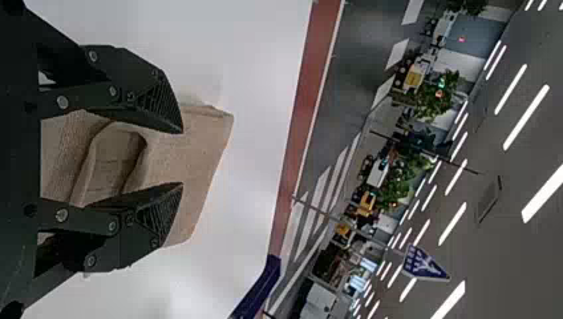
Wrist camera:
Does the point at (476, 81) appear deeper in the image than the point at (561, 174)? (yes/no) Yes
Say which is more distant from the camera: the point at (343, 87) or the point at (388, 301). point at (388, 301)
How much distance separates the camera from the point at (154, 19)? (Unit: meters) 0.26
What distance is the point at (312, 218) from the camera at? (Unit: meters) 5.54
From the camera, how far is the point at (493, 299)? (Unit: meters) 3.56
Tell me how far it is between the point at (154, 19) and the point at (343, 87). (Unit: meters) 3.78
